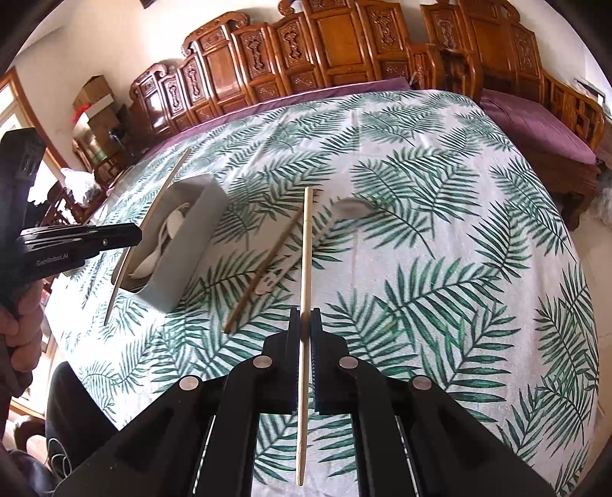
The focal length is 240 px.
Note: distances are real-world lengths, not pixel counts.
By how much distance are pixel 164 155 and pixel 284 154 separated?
2.045ft

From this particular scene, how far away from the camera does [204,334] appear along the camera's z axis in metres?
0.22

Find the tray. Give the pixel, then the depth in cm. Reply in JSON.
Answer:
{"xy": [195, 233], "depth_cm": 28.0}

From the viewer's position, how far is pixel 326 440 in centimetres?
13.8

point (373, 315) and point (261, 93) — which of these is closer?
point (373, 315)

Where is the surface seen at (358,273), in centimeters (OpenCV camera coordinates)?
(5.1, 1.5, 21.5)

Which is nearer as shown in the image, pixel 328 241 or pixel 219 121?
pixel 328 241

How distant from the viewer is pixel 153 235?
327mm

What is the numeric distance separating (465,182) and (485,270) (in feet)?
0.44

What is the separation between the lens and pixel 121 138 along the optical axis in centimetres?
124.7

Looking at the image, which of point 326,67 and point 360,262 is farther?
point 326,67

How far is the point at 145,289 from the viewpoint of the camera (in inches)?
8.42

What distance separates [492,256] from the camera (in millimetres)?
178

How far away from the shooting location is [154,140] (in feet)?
4.82

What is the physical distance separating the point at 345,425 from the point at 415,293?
12.3cm

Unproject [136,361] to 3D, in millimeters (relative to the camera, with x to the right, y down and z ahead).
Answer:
(-216, 133, 224)

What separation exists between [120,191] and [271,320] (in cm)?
90.0

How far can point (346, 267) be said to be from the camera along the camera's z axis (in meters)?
0.22

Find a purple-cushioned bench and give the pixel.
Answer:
(536, 126)
